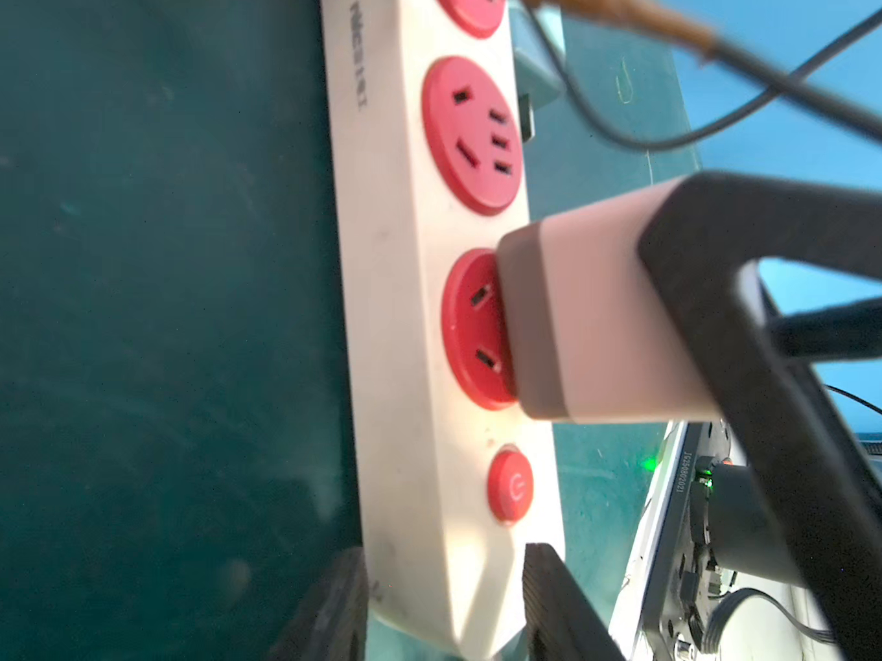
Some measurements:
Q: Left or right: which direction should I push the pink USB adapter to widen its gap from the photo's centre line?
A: right
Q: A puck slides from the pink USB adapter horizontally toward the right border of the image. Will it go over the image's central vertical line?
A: no
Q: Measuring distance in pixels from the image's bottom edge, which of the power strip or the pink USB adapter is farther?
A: the power strip
